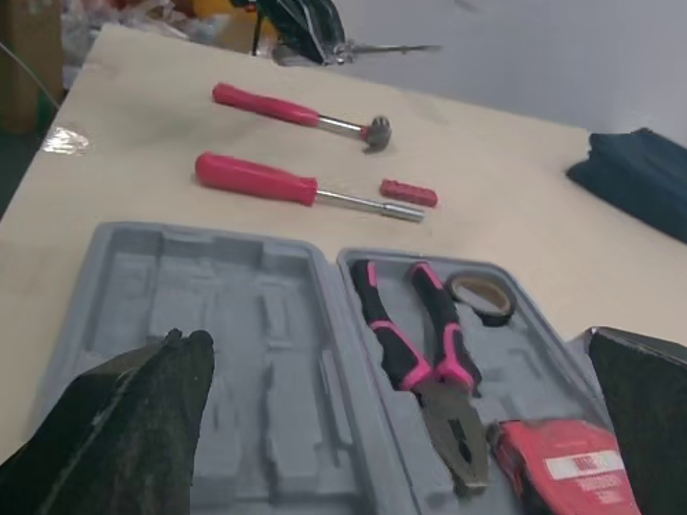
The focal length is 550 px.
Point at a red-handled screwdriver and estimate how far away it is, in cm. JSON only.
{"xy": [218, 171], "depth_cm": 37.4}
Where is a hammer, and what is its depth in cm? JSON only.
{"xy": [373, 135], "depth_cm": 54.2}
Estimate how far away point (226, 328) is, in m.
0.248
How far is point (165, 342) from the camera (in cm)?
8.7
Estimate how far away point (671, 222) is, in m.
0.596
